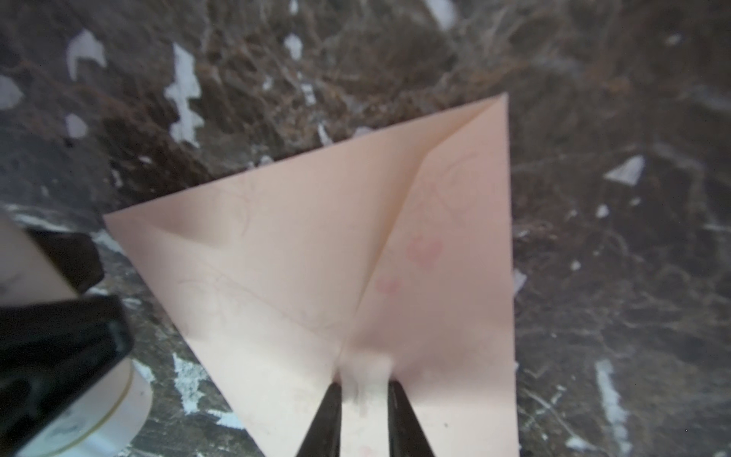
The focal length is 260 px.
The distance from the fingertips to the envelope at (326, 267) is 45 millimetres.
